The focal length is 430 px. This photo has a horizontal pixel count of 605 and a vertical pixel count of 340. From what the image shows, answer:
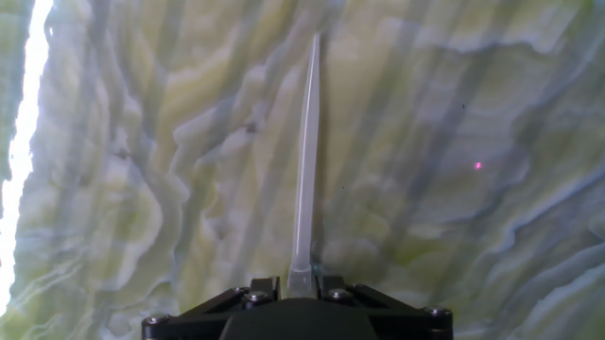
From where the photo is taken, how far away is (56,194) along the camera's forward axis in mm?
272

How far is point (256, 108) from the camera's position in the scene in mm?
239

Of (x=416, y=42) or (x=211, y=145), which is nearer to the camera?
(x=416, y=42)

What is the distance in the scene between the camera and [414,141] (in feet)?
0.769

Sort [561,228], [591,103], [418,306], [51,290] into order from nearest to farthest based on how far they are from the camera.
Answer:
[591,103], [561,228], [418,306], [51,290]

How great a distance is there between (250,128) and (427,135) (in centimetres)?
9.8

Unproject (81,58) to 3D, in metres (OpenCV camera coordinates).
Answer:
(-0.126, -0.061, 0.243)

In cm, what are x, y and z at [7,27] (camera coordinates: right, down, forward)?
(-16.9, -7.9, 24.2)

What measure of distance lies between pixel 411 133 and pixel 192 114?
0.124 m

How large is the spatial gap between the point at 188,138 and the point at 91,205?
0.268 feet

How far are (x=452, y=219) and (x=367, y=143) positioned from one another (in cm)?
6.6

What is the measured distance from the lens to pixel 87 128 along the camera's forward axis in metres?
0.255

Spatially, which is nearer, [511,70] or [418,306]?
[511,70]

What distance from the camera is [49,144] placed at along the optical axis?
0.262 metres

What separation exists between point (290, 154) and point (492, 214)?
0.391ft

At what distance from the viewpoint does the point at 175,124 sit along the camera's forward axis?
0.814 feet

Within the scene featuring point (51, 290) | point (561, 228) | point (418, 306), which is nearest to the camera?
point (561, 228)

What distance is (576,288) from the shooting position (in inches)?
9.77

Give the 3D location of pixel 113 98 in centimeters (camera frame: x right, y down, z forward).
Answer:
(-11.1, -3.9, 24.8)

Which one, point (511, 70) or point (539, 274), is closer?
point (511, 70)

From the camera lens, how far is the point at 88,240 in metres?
0.280

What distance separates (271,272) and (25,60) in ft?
0.627

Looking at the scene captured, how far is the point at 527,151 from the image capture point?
8.99 inches
